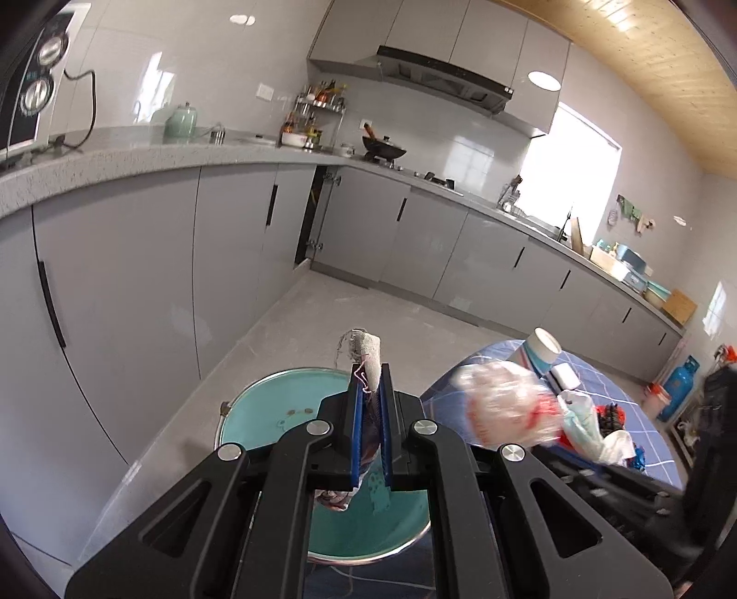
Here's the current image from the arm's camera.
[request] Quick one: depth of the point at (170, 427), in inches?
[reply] 25.4 in.
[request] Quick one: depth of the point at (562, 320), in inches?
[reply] 69.5 in.
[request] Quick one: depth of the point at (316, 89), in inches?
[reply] 64.7 in.
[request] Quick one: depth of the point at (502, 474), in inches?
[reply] 2.4 in.
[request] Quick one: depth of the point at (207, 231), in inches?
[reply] 23.8 in.
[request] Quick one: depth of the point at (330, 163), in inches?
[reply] 50.4 in.
